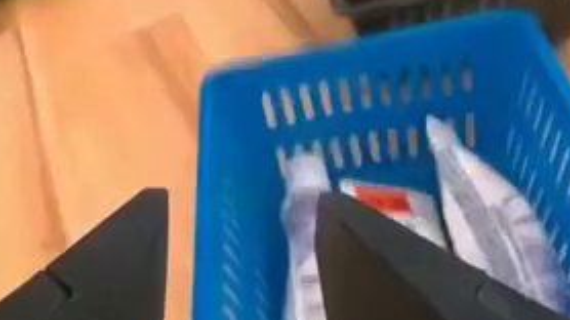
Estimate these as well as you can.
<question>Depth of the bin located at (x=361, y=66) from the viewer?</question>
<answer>Approximately 23.9 cm.</answer>
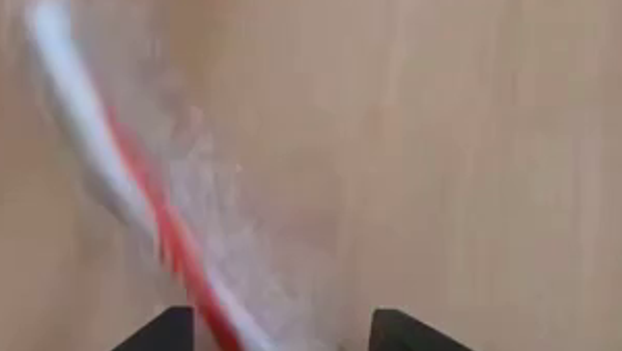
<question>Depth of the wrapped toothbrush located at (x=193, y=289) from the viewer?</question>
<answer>Approximately 11.8 cm.</answer>
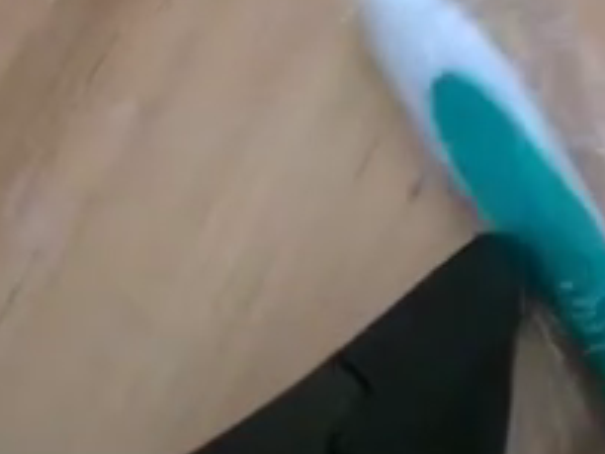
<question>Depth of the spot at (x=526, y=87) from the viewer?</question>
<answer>Approximately 11.1 cm.</answer>
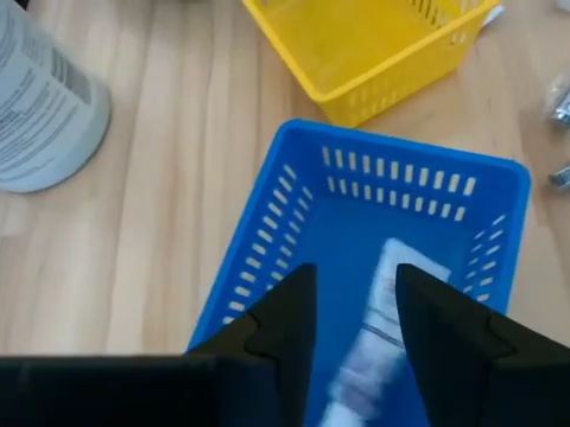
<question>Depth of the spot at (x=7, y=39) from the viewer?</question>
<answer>Approximately 22.2 cm.</answer>
